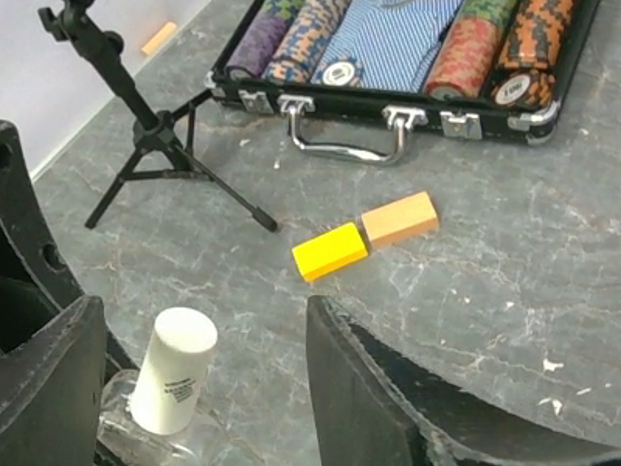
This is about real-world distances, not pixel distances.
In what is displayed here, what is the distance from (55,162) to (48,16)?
9.90 inches

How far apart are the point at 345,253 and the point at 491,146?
13.7 centimetres

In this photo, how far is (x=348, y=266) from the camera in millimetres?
502

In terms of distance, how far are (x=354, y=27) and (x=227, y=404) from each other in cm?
34.3

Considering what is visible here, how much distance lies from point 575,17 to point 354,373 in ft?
1.640

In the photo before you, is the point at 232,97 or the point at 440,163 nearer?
the point at 440,163

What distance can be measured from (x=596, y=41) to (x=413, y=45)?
0.443 feet

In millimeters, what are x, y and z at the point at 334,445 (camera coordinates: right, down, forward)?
(4, 35, 113)

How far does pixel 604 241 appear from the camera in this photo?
1.500 ft

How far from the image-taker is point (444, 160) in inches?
20.80

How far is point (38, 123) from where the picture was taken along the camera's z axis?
0.730 m

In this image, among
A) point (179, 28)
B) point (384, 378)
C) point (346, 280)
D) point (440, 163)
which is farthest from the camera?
point (179, 28)

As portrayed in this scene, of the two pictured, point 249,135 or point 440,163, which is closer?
point 440,163

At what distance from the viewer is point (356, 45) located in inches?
23.10

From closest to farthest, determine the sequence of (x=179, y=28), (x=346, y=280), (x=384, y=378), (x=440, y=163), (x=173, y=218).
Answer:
(x=384, y=378) < (x=346, y=280) < (x=440, y=163) < (x=173, y=218) < (x=179, y=28)

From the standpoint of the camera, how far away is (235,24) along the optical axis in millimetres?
702

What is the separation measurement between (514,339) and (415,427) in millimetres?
380

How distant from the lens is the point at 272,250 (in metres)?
0.529

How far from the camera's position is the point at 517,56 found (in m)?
0.509

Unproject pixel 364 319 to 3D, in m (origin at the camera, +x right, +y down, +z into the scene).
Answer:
(0.035, 0.060, 0.476)

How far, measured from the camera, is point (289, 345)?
0.481 metres

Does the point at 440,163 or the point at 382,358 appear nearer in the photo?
the point at 382,358

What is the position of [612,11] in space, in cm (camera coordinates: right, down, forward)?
(23.2, -17.2, 55.9)
